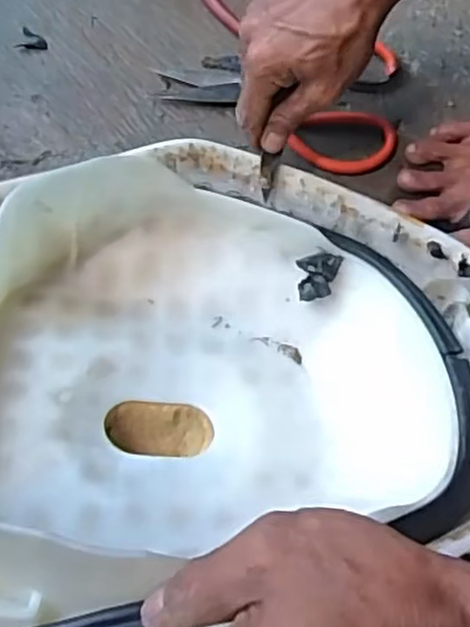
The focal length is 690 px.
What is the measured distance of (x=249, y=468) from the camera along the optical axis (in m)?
0.444

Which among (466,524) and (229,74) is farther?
(229,74)

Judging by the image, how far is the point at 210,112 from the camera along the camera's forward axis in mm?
540

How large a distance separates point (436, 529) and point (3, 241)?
12.08 inches

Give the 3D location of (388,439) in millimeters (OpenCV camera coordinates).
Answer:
(91, 71, 433)

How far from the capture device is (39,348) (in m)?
0.465

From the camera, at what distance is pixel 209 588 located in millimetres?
276

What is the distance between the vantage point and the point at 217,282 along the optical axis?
50.6 centimetres

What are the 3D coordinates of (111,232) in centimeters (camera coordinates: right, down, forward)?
(-8.9, -6.0, 50.2)

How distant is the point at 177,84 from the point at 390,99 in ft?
0.568

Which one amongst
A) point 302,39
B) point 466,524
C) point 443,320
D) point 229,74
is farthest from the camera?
point 229,74

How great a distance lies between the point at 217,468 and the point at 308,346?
0.109 metres

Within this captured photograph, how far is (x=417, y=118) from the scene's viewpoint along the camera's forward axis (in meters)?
0.537

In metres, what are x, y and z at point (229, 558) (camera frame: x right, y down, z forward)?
(-0.002, 0.086, 0.275)

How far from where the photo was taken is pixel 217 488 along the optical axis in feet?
1.415

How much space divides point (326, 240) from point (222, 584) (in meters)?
0.267

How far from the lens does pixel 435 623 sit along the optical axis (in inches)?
9.95

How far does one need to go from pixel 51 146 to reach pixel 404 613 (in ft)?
1.385

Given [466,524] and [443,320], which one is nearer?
[466,524]

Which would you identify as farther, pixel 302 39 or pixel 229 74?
pixel 229 74

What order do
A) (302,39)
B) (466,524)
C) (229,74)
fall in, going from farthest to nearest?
(229,74)
(302,39)
(466,524)

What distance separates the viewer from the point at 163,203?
48.9 centimetres

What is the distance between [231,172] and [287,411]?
0.169 m
